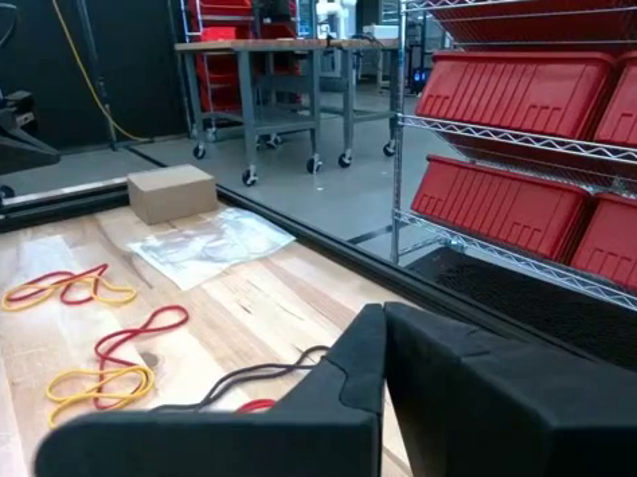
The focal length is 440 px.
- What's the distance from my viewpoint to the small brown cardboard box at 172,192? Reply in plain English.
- Relative to the camera, the small brown cardboard box at 172,192 sits at a depth of 63 centimeters.
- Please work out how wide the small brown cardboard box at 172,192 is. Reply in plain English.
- For the small brown cardboard box at 172,192, the width is 12 centimeters.
